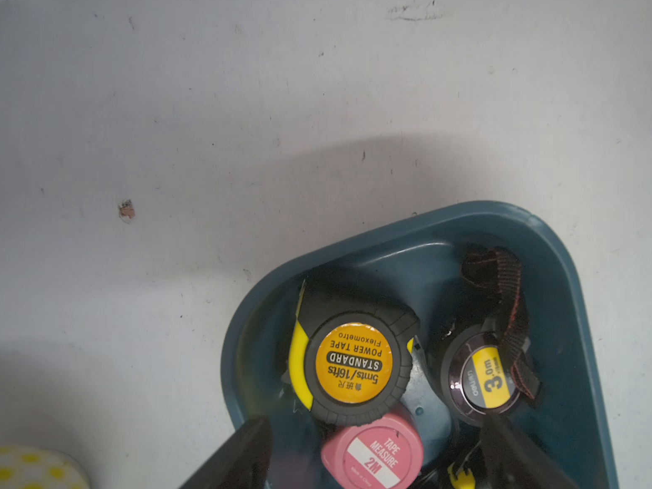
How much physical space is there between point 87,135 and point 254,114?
9.9cm

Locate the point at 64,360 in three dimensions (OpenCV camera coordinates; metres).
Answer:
(-0.164, 0.069, 0.194)

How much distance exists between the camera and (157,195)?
18.7 centimetres

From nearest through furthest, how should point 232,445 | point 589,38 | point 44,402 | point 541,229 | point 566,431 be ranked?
point 232,445 < point 541,229 < point 566,431 < point 589,38 < point 44,402

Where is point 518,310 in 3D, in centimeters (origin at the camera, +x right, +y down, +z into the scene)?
(10.1, 3.2, 13.5)

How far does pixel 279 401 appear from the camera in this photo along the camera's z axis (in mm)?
156

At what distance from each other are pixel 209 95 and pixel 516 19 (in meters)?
0.198

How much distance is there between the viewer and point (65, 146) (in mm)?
188

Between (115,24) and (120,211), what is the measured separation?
100mm

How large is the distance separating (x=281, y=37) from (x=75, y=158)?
0.141 meters

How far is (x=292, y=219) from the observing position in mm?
185

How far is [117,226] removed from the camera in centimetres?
18.9

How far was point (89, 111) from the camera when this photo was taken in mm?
186

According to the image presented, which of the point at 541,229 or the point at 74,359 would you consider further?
the point at 74,359

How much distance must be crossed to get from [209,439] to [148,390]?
0.050 metres

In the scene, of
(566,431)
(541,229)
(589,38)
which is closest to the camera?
(541,229)

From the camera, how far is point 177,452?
19.6 centimetres

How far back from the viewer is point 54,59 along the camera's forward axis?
18.5 cm

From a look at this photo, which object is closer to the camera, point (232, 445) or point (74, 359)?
point (232, 445)

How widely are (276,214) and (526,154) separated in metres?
0.170

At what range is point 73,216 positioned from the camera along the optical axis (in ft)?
0.623

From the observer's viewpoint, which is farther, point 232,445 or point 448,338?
point 448,338

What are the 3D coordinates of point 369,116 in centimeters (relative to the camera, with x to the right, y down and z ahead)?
(2.9, -7.6, 17.9)
